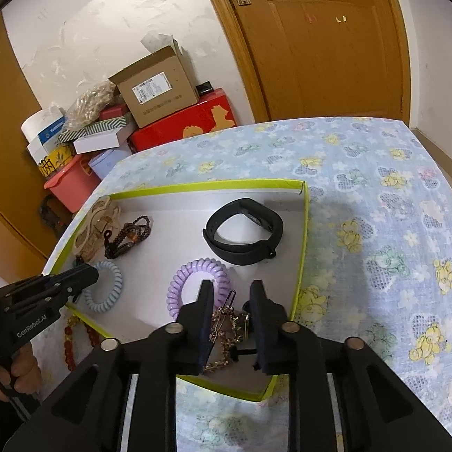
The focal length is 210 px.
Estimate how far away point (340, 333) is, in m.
0.11
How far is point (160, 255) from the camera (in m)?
0.20
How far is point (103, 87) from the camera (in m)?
0.51
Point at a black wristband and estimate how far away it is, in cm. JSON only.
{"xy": [240, 255], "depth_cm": 15.1}
